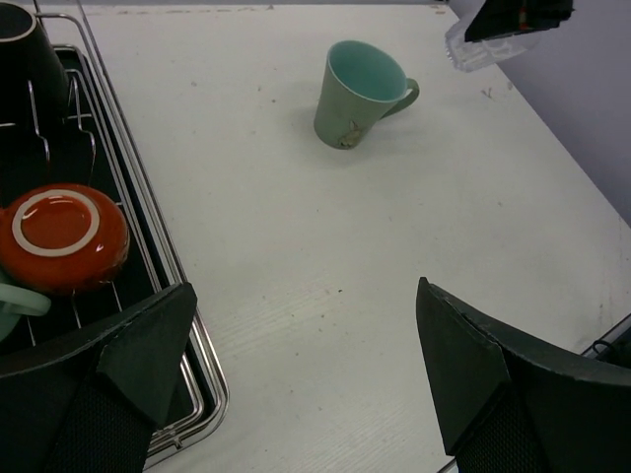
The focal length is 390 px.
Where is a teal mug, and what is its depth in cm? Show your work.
Pixel: (367, 86)
Opposite edges: (315, 131), (390, 57)
Size in pixels = √((390 - 315)² + (131 - 57)²) = 105 px
Physical size ≈ 13.5 cm
Depth = focal length × physical size / size in pixels = 390 × 13.5 / 105 = 50.1 cm
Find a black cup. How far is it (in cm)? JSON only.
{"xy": [30, 58], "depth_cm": 30.4}
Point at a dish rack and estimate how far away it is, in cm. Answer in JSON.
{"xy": [91, 150], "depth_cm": 36.0}
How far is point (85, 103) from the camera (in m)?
0.380
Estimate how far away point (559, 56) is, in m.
0.738
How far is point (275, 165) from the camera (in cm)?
49.0
